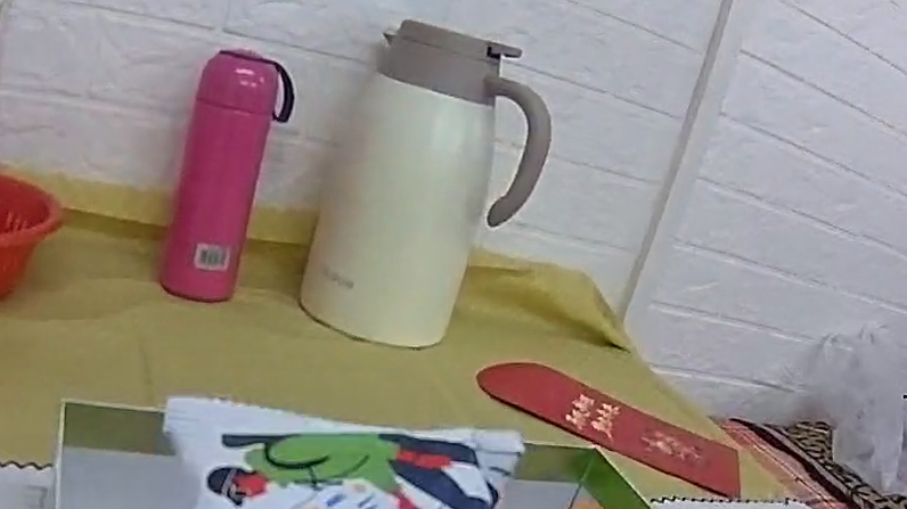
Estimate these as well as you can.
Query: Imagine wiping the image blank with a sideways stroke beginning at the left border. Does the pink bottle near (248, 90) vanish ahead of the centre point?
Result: Yes
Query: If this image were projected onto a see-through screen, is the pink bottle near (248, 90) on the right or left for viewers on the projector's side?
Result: Left
